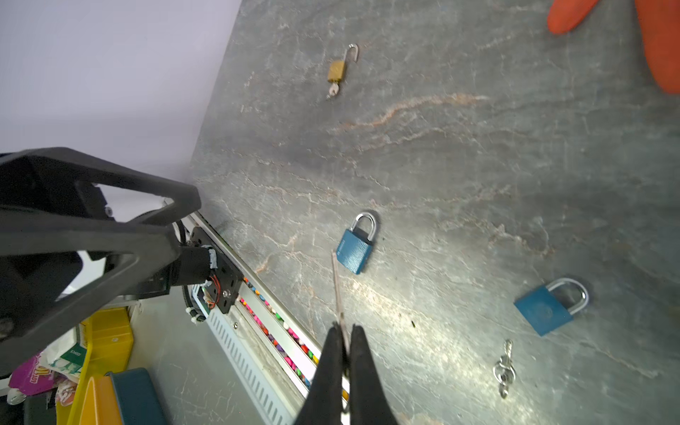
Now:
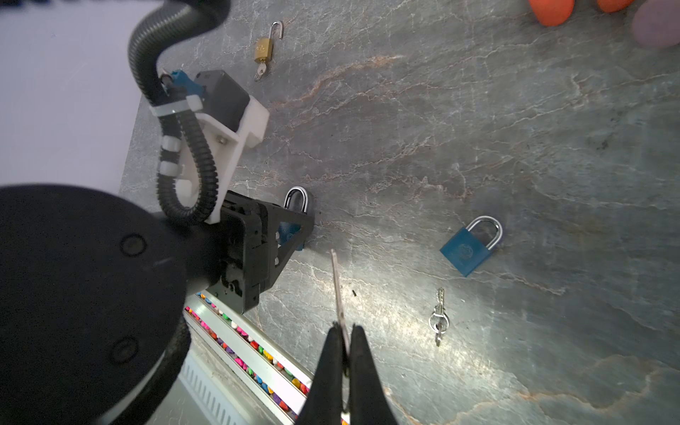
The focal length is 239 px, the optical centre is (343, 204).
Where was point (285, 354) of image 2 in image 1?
hidden
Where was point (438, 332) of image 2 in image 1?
[502, 382]
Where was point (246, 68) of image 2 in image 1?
[316, 85]
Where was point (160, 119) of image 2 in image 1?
moved
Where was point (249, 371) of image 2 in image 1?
[297, 372]
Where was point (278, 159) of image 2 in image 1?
[343, 179]
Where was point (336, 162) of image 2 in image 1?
[405, 193]
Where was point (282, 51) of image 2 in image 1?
[356, 74]
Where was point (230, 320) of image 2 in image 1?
[282, 320]
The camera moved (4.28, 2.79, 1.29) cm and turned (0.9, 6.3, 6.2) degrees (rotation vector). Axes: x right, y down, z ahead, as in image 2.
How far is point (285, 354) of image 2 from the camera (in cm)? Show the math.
Match in image 1: hidden, so can't triangulate
Depth by eye ≈ 25.7 cm
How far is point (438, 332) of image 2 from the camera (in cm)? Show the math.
Match in image 1: (502, 382)
Lens distortion: small, but non-square pixels can throw off triangulation
Depth by eye ≈ 18.2 cm
